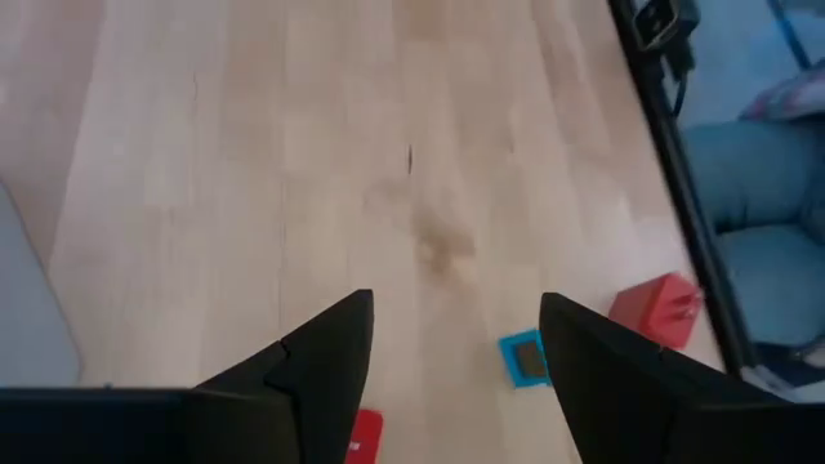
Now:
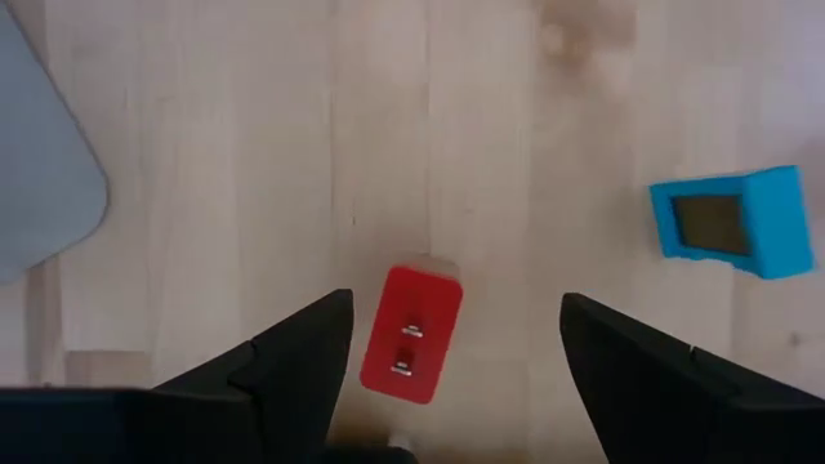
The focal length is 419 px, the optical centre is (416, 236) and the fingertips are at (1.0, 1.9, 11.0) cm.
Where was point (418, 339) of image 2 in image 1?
[355, 454]
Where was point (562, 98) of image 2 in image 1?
[436, 287]
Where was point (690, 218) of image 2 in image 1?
[522, 358]
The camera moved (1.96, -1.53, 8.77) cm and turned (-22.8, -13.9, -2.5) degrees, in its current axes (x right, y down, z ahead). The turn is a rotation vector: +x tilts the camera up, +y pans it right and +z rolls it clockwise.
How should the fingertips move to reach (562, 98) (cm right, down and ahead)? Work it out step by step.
Same point in image 1: (436, 287)
Lens distortion: small
With the camera's turn undone = (436, 287) rotated by (22.8, 13.9, 2.5) degrees = (546, 118)
Parallax in y = 118 - 98 = 20 px
Pixels from centre = 118 - 236 = -118 px
Depth = (focal length × move down - pixels from centre × move ahead) / parallax = (419 × (-1.53) - (-118) × 8.77) / 20 = (-641.07 - (-1034.86)) / 20 = 393.79 / 20 = 19.7 cm
Right of the camera = (x - centre x) × depth / focal length = (562 - 416) × 19.7 / 419 = 6.9 cm
Down from the camera = (y - centre y) × depth / focal length = (98 - 236) × 19.7 / 419 = -6.5 cm
From the fingertips = (right, down, depth) - fingertips = (6.9, -6.5, 19.7) - (1.0, 1.9, 11.0) = (5.9, -8.4, 8.7) cm
Is that point where the fingertips would close? no
